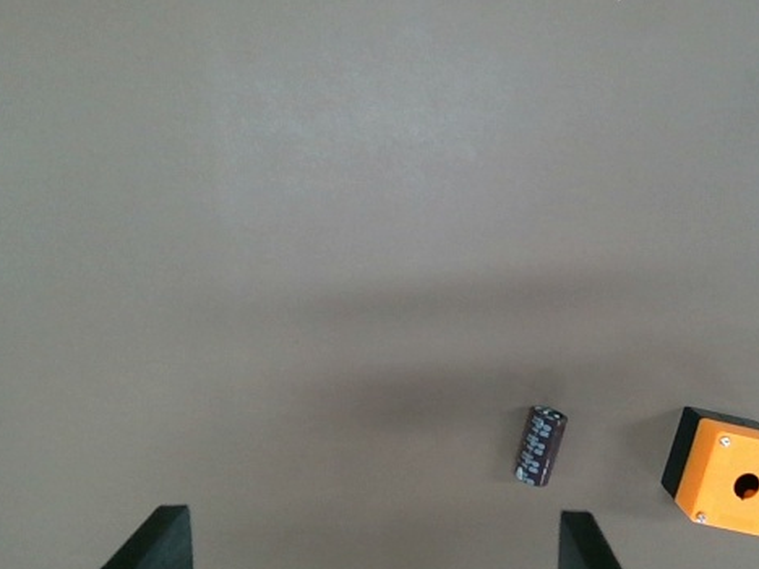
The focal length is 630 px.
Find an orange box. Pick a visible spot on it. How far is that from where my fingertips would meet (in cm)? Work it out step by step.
Where the fingertips would meet: pixel (381, 526), depth ≈ 16.4 cm
Orange box: pixel (730, 474), depth ≈ 49.0 cm
Ahead = object depth - fingertip depth = 49.0 - 16.4 = 32.6 cm
Right of the fingertips ≈ 25.3 cm
Down from the fingertips ≈ 7.9 cm
Straight-line distance = √(ahead² + right² + down²) = √(32.6² + 25.3² + 7.9²) = 42.0 cm
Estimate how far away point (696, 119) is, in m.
0.508
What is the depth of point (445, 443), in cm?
54.8
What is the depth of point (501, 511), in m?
0.559
